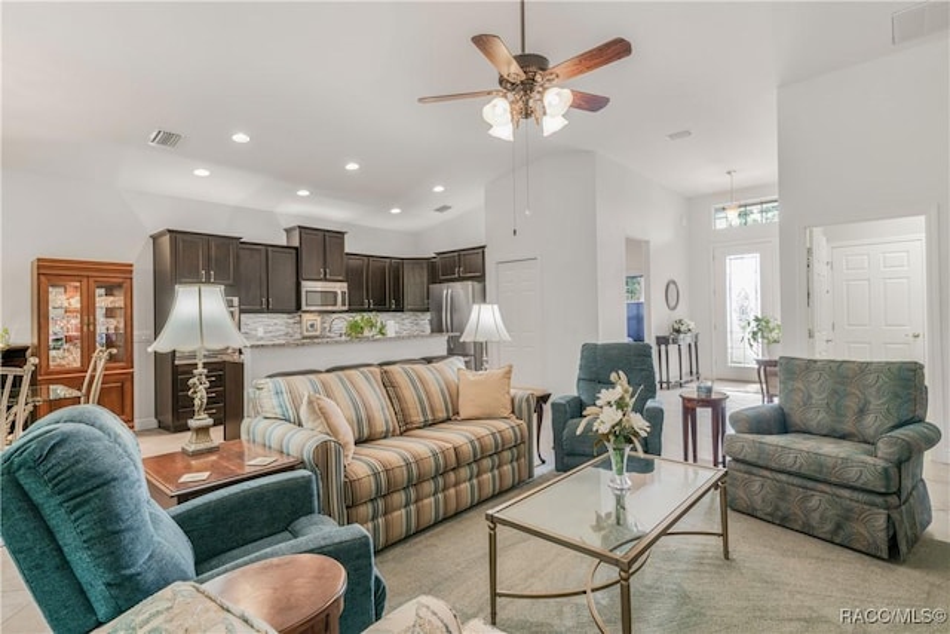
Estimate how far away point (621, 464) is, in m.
2.207
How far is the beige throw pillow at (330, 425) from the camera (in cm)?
251.2
